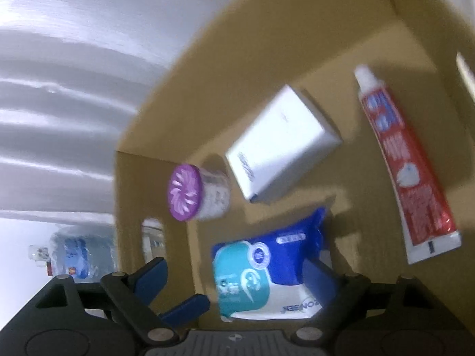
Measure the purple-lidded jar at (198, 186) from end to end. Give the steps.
Actual size ≈ 5.8 cm
Edge pixels: (198, 167), (198, 219)
Size in pixels = 219 - 167 = 52 px
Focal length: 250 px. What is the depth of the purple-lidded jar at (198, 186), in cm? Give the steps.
Depth = focal length × actual size / size in pixels = 250 × 5.8 / 52 = 27.9 cm
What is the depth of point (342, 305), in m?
0.071
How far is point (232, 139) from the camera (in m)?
0.286
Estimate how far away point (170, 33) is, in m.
0.289
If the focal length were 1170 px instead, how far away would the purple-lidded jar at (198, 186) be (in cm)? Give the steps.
Depth = focal length × actual size / size in pixels = 1170 × 5.8 / 52 = 130.5 cm
